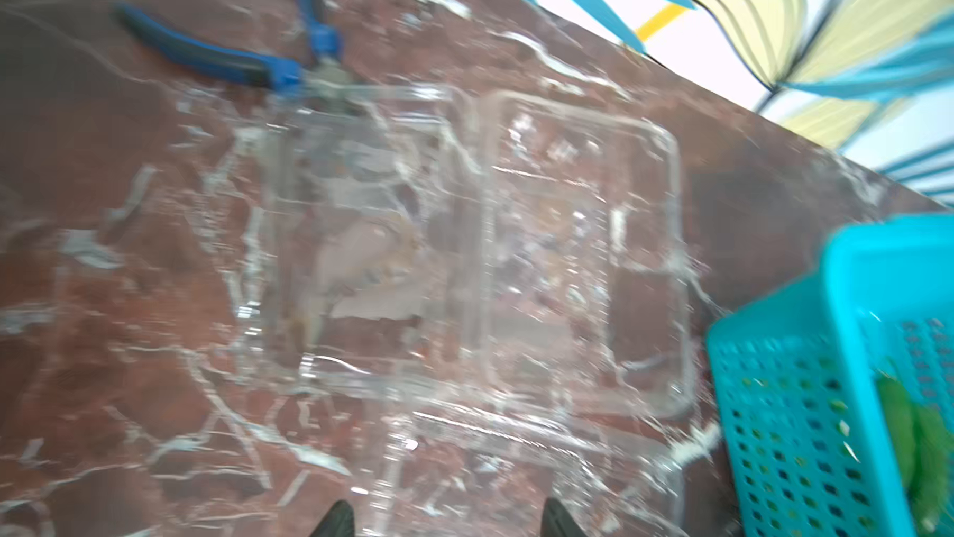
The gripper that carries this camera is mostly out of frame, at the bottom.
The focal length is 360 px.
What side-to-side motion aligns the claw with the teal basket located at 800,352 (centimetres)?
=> Roughly 20.7 centimetres right for the teal basket located at 800,352.
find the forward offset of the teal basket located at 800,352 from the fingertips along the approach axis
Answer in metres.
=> Something like 0.112 metres.
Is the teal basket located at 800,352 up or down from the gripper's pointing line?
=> In the gripper's own frame, pointing straight at the teal basket located at 800,352 requires the gripper to move down.
